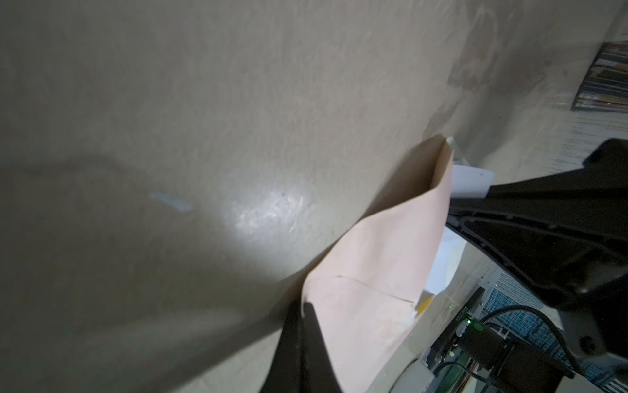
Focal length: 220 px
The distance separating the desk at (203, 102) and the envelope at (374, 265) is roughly 4.0 inches.
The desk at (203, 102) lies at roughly 1.9 inches from the camera.
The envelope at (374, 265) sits 4.4 inches from the camera.
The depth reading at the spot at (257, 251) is 2.8 inches.
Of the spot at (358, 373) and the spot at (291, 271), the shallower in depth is the spot at (291, 271).
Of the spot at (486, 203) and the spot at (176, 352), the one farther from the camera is the spot at (486, 203).
